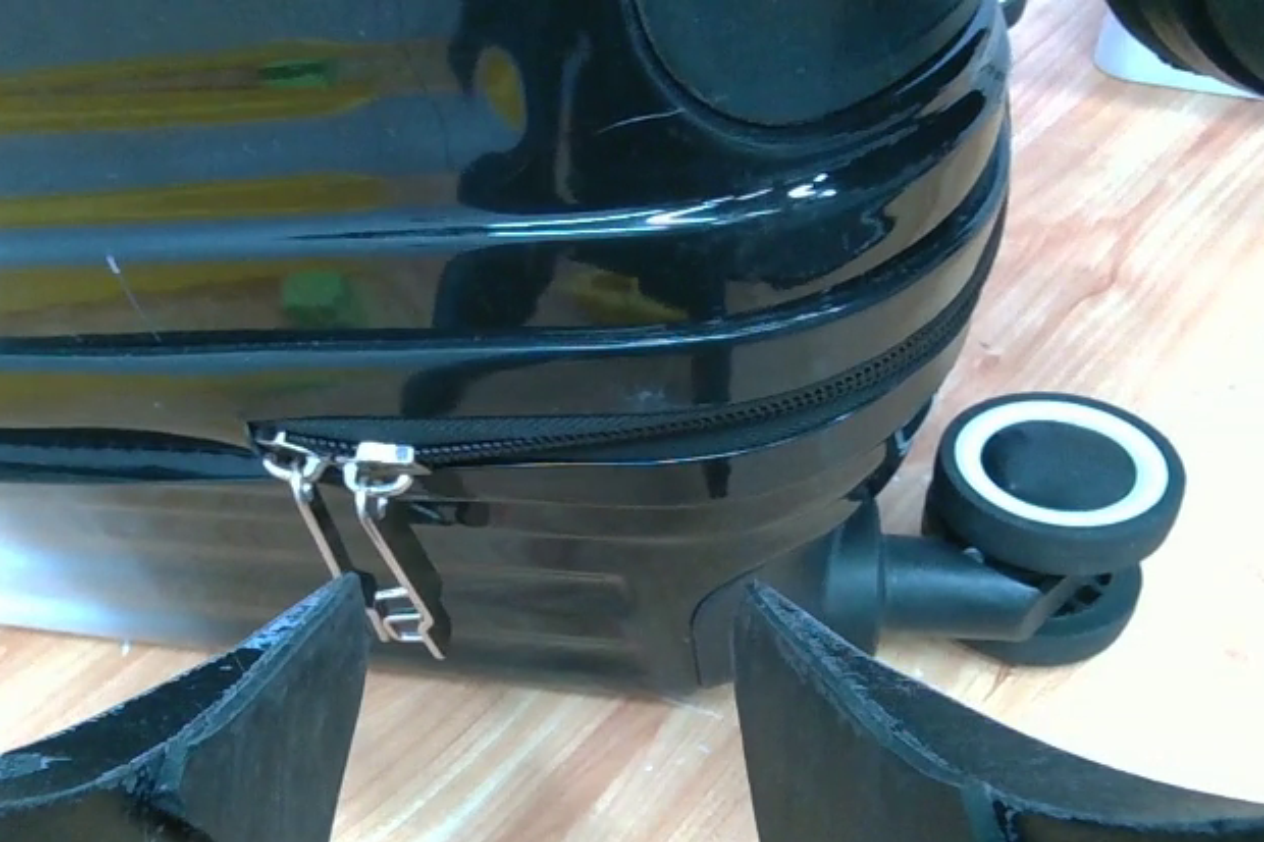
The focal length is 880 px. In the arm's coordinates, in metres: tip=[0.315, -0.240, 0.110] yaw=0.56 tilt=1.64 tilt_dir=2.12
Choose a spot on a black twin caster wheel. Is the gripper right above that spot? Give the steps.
Black twin caster wheel: at (1057, 488)
Spot straight below the gripper: (634, 832)
Error right in the picture ~ 0.110 m
Error up in the picture ~ 0.054 m
Picture right, in the arm's axes = (cos(yaw), sin(yaw)) = (cos(0.56), sin(0.56)) = (0.847, 0.531)
Picture up, in the arm's axes = (-sin(yaw), cos(yaw)) = (-0.531, 0.847)
Move = error right * picture right + error up * picture up = 0.110 * (0.847, 0.531) + 0.054 * (-0.531, 0.847) = (0.064, 0.104) m
New position = tip + move = (0.315, -0.240) + (0.064, 0.104) = (0.379, -0.136) m
Distance to move = sqrt(0.064**2 + 0.104**2) = 0.122 m
Lined up (within 0.02 m)? 0.122 >= 0.02, so no
